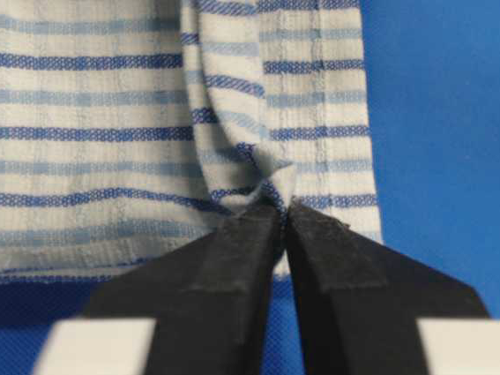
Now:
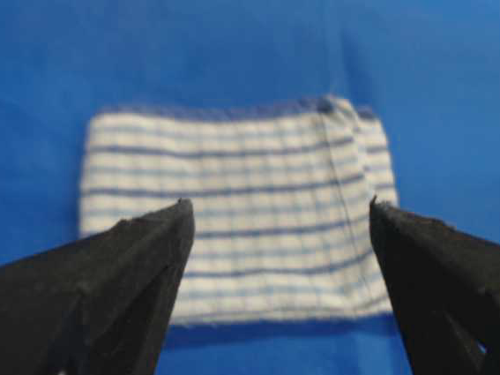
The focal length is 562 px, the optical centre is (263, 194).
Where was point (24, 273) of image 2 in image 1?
on the gripper
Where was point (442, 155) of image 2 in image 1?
[441, 19]
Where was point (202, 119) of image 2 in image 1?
out of view
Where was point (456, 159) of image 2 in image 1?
[462, 26]
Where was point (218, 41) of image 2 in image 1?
out of view
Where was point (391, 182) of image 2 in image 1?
[360, 59]
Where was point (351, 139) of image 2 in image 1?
out of view
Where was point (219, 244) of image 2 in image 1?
[64, 149]
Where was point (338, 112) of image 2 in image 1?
out of view
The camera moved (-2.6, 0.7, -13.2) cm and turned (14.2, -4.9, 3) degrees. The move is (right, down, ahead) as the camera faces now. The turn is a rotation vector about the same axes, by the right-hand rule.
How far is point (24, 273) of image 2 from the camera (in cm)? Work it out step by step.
Same point in image 1: it moves with the camera, so can't triangulate
Depth ≈ 8.9 cm
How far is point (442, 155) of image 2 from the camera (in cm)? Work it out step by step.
Same point in image 1: (441, 19)
Lens distortion: small
Corrected for the turn = (441, 19) rotated by (-14.2, 4.9, -3) degrees = (480, 151)
Disparity in x = 480 - 442 = 38 px
Pixels from centre = 480 - 263 = 217 px
Depth = (focal length × move right - pixels from centre × move ahead) / disparity = (562 × (-2.6) - 217 × (-13.2)) / 38 = (-1461.2 - (-2864.4)) / 38 = 1403.2 / 38 = 36.9 cm
